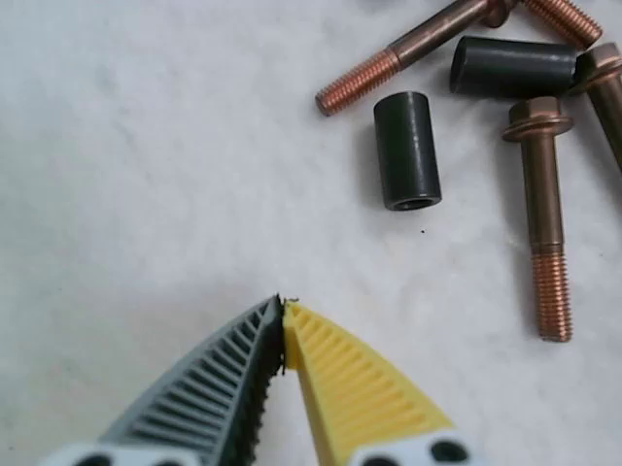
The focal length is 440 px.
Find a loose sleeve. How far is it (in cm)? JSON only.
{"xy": [408, 149], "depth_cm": 13.7}
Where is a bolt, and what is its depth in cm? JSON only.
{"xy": [543, 213], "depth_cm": 13.7}
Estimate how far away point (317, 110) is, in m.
0.16
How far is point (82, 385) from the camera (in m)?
0.14
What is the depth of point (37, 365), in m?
0.15
